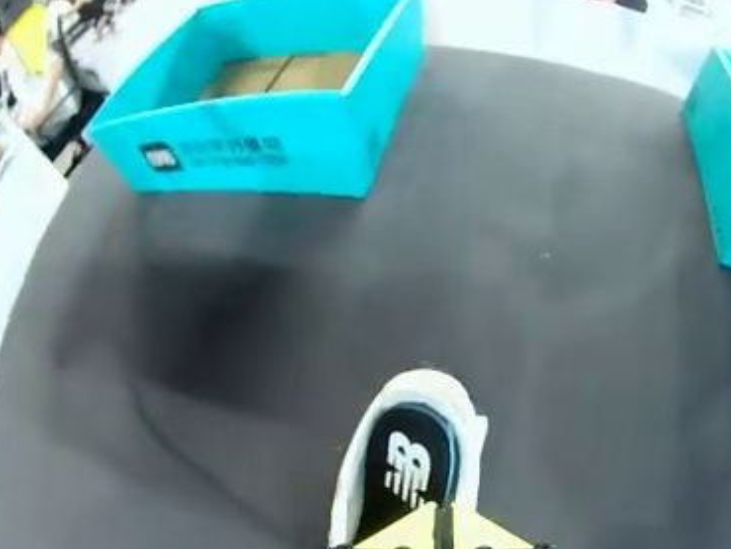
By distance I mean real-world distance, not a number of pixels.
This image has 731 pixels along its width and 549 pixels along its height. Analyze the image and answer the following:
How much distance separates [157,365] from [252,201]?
215 millimetres

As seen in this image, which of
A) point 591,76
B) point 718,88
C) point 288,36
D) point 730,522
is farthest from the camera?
point 288,36

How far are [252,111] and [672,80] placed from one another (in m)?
0.659

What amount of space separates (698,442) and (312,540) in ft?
1.202

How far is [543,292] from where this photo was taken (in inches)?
14.52

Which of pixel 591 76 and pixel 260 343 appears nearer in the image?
pixel 260 343

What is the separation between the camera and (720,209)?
35.7 cm

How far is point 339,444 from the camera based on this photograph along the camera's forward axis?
13.21 inches

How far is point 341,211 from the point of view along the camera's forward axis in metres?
0.453

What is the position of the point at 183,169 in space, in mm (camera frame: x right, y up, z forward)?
(-230, 137, 478)

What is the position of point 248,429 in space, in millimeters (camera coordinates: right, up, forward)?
(-112, -136, 357)

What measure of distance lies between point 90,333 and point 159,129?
26.0cm

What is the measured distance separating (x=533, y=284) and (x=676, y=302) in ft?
0.517

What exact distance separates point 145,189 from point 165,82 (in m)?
0.174

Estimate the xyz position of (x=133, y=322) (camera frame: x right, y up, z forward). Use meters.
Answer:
(-0.279, -0.042, 0.443)

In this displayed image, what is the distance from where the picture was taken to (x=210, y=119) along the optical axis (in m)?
0.394

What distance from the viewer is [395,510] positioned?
0.808 feet

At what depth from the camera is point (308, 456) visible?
335 mm

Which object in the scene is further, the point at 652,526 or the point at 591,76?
the point at 591,76

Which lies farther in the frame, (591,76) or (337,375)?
(591,76)

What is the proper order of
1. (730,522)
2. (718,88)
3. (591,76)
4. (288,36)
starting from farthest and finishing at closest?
(288,36)
(591,76)
(718,88)
(730,522)

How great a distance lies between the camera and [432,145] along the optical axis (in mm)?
481

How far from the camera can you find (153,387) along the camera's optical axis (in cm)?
39.8
